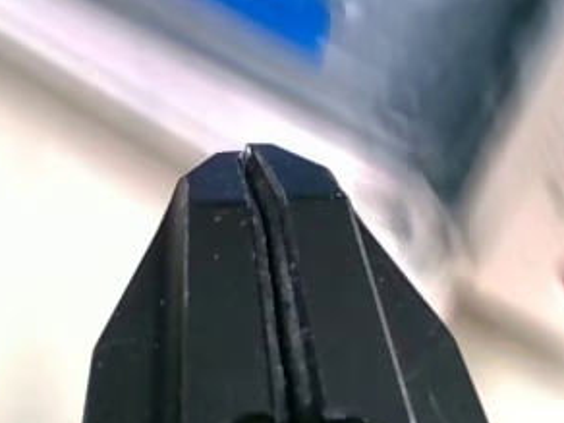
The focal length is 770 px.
point (561, 321) distance from lens: 20.2 centimetres
farther from camera (point (45, 188) vs point (375, 93)): point (45, 188)
camera-to-point (493, 238) distance: 19.7 centimetres
lens-to-point (456, 155) distance: 21.1 centimetres
point (145, 130) z distance from camera: 23.5 centimetres
depth reading for point (400, 159): 21.9 centimetres
